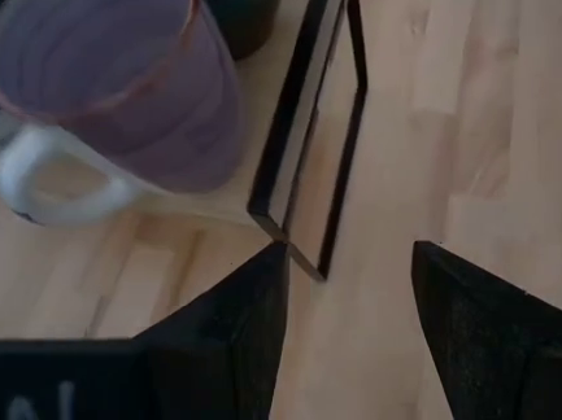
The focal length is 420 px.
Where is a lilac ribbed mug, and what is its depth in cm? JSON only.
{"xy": [109, 68], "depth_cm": 18.5}
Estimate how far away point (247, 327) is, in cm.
6.5
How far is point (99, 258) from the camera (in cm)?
38.7
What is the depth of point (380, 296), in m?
0.34
